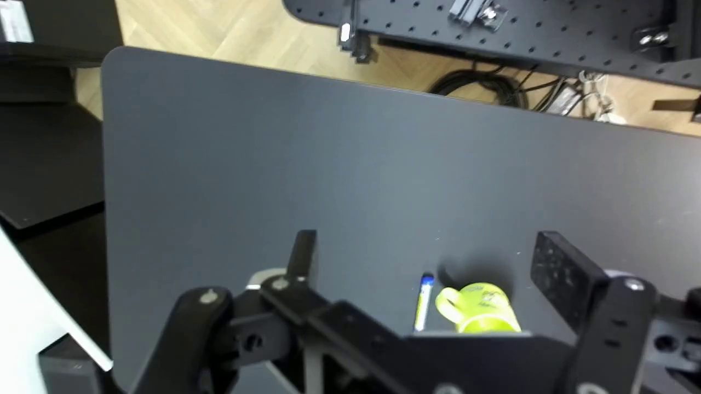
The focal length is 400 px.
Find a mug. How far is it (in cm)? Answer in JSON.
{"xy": [475, 307], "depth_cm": 56.4}
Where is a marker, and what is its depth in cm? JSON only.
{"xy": [427, 279], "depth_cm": 63.0}
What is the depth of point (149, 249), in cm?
71.9
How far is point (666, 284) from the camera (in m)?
0.582
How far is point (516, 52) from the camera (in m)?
0.508
